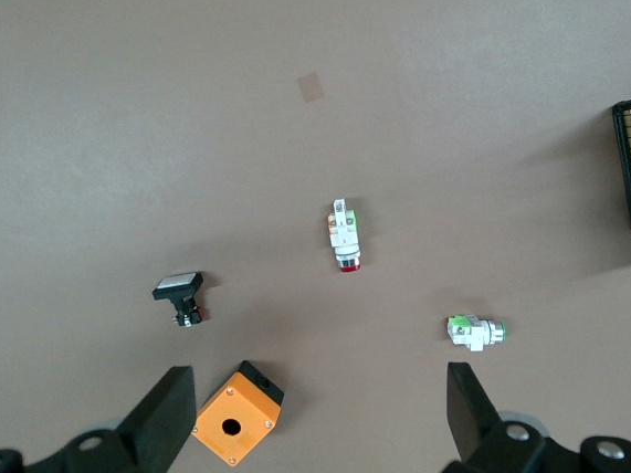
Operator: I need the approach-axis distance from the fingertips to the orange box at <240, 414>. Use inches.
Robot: 12
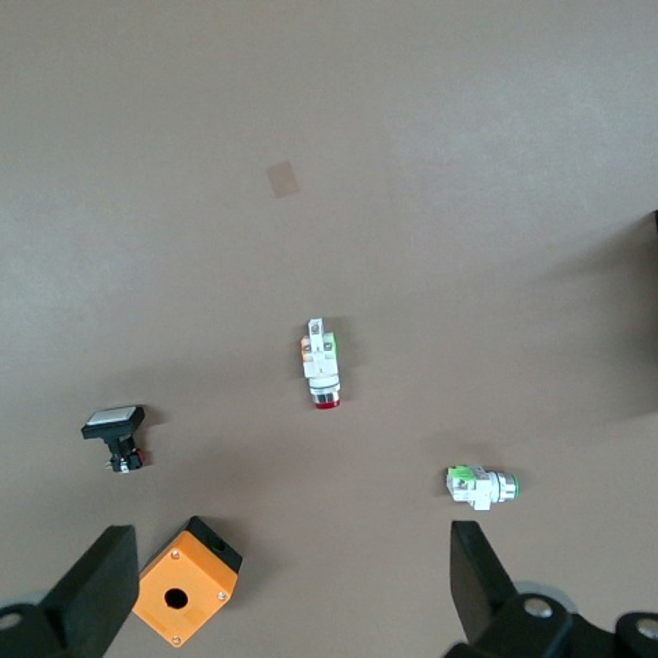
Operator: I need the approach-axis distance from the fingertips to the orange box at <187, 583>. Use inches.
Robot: 12
